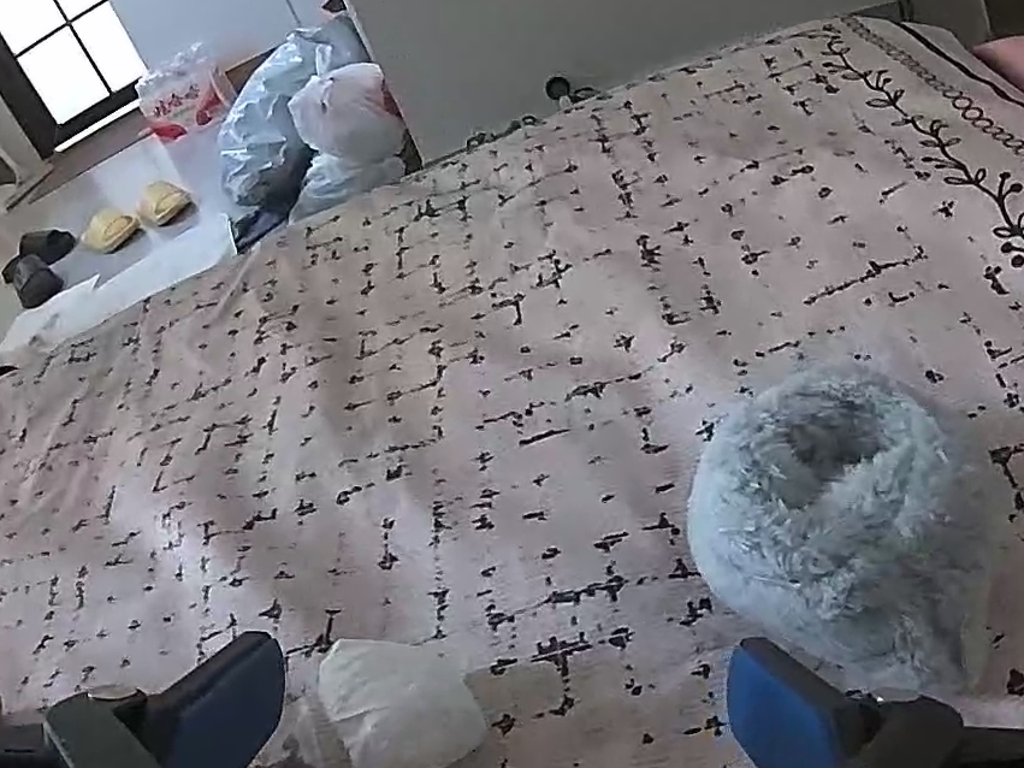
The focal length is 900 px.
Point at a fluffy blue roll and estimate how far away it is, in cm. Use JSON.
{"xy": [842, 514], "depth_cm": 21.6}
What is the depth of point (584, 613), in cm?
29.4
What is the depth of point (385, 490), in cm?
37.3
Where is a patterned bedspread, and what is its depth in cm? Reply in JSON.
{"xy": [442, 412], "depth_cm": 40.0}
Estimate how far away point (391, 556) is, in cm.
35.0
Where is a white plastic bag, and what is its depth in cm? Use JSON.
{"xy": [402, 710], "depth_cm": 25.5}
